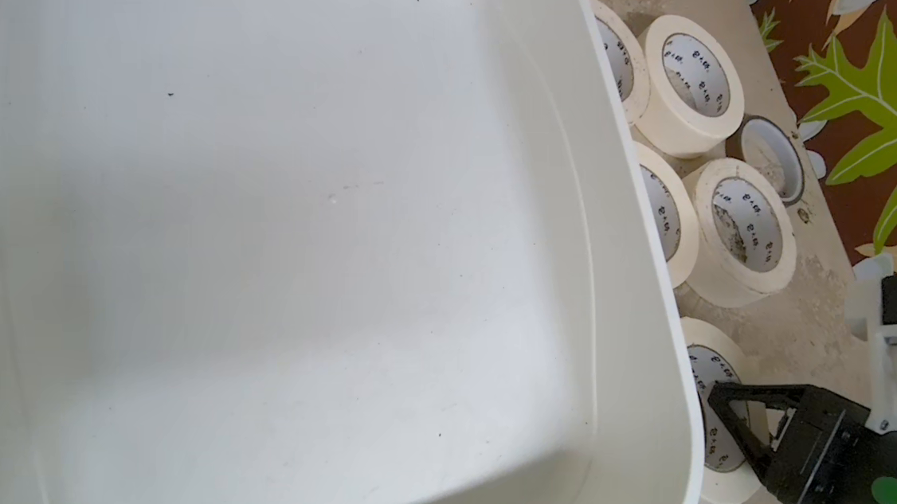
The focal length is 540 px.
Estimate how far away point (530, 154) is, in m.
0.39
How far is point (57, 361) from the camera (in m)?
0.25
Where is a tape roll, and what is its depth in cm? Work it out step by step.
Pixel: (715, 103)
Edges: (686, 156), (694, 22)
Size in the image = √((694 - 686)² + (156 - 22)²) = 134 px
Actual size ≈ 12.2 cm
Depth = focal length · actual size / size in the image = 540 · 12.2 / 134 = 49.2 cm
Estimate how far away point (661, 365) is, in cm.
30.6
